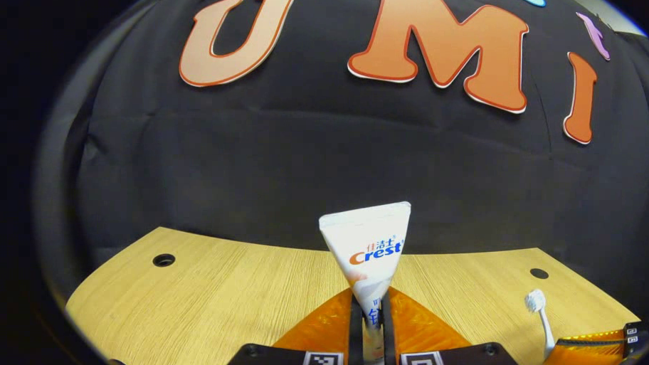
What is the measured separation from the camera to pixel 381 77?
1.230 ft

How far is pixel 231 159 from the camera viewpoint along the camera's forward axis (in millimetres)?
458

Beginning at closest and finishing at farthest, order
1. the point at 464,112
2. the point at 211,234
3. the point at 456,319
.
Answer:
1. the point at 456,319
2. the point at 464,112
3. the point at 211,234

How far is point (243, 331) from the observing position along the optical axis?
0.235 m

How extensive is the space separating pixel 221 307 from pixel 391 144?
43.6 cm

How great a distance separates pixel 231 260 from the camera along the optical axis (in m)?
0.416

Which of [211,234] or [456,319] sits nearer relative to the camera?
[456,319]

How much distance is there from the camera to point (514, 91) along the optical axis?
32.8cm

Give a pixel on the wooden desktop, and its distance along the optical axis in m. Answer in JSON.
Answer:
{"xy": [214, 294], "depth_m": 0.306}

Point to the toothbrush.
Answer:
(543,323)

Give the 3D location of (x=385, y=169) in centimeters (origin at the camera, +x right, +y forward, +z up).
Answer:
(11.5, 42.1, 2.9)

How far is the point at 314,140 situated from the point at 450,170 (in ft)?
0.912

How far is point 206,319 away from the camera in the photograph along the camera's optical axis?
0.244 meters

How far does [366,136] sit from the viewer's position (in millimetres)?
412

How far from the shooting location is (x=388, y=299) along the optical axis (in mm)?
113

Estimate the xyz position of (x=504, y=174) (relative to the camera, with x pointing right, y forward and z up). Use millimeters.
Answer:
(393, 387, 29)

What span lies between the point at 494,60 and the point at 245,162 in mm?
587

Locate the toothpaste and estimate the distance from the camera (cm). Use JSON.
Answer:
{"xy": [370, 254], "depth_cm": 10.0}

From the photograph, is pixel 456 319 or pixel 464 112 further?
pixel 464 112

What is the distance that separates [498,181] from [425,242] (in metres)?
0.233
